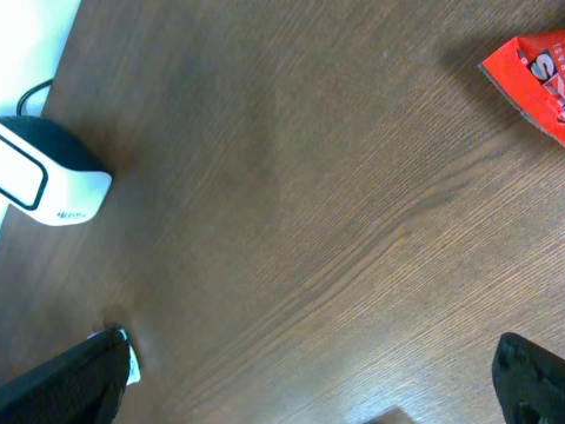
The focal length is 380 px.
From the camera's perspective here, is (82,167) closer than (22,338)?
Yes

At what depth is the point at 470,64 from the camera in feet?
0.857

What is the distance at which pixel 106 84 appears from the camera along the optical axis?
0.443 meters

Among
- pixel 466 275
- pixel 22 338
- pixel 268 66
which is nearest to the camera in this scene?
pixel 466 275

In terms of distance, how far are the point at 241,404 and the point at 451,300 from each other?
28.4 cm

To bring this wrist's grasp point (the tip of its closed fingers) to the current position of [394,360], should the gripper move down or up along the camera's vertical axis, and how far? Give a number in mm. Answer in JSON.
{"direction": "down", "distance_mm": 102}

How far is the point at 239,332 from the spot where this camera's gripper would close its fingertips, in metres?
0.353

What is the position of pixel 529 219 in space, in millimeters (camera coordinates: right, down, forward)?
(179, 6, 264)

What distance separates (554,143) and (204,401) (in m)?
0.468

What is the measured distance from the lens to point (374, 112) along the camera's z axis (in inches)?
11.90

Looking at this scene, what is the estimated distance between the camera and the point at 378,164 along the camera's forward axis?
31.0 centimetres

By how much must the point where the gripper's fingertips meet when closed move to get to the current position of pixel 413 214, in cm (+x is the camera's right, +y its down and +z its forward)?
(10.1, -3.2, 21.0)

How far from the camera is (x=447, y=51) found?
0.267 m

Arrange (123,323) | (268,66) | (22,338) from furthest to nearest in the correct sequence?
(22,338), (123,323), (268,66)

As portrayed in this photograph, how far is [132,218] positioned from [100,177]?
5.9cm

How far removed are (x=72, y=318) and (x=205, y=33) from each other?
465 millimetres

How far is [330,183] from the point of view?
0.335 metres

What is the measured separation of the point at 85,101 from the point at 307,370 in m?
0.399

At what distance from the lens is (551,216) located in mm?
256

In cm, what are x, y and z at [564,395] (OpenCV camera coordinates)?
(5.1, 3.3, 6.6)

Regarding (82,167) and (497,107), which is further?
(82,167)

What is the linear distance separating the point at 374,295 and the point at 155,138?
282 mm

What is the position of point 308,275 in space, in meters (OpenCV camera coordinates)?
(0.026, 0.060, 0.367)

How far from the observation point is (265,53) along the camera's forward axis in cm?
33.8

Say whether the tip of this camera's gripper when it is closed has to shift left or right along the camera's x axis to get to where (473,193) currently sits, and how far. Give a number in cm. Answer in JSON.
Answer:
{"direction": "right", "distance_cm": 13.8}

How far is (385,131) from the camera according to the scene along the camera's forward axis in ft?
0.988

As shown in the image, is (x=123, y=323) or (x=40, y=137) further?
(x=123, y=323)
